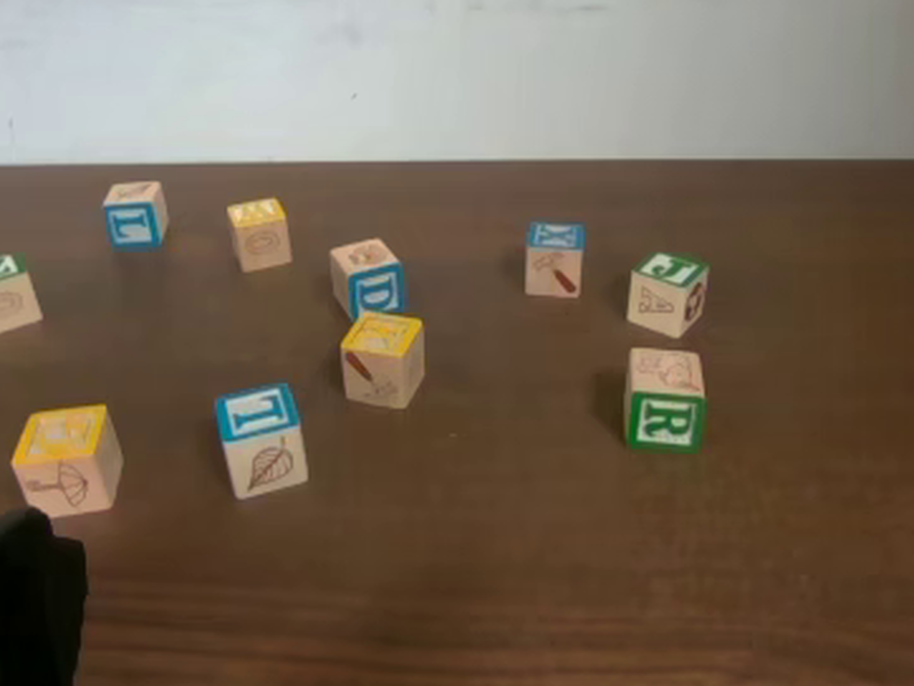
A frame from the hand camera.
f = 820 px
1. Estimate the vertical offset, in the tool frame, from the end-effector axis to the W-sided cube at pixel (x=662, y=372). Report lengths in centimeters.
11.4 centimetres down.
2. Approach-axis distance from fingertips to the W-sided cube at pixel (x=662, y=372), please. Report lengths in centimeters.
Approx. 22.2 centimetres.
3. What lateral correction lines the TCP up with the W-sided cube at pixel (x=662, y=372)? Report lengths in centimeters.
8.2 centimetres to the right.
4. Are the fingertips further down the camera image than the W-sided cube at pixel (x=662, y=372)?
Yes.
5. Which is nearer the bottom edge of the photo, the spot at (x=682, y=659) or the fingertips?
The spot at (x=682, y=659).
